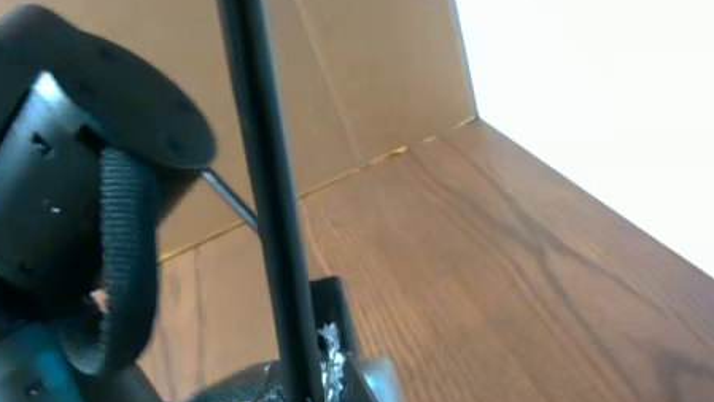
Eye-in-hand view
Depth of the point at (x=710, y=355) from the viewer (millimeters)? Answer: 480
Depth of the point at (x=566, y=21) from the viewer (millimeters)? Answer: 587
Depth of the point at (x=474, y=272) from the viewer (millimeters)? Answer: 641
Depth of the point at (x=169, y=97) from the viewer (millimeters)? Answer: 165
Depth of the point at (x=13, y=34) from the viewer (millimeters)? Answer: 122
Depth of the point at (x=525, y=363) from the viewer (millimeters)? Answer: 524
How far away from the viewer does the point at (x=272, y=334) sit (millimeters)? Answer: 657
